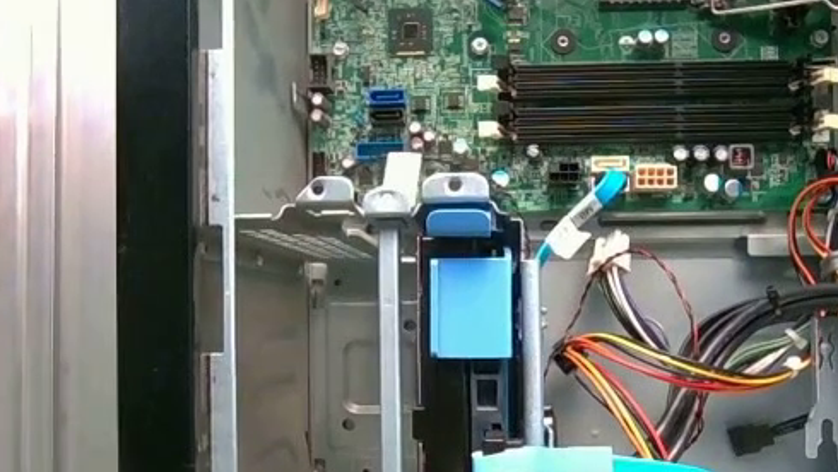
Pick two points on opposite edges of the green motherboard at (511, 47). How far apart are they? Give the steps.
True size ≈ 24.1 cm
Edges: (312, 47), (828, 47)
Size in pixels = 828 - 312 = 516 px
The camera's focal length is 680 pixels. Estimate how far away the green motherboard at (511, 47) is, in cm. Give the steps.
Depth = focal length * true size / size in pixels = 680 * 24.1 / 516 = 31.8 cm
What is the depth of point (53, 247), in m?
0.345
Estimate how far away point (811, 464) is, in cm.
32.4
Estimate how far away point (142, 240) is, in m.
0.162
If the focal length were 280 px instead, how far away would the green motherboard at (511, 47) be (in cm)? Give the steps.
Depth = focal length * true size / size in pixels = 280 * 24.1 / 516 = 13.1 cm
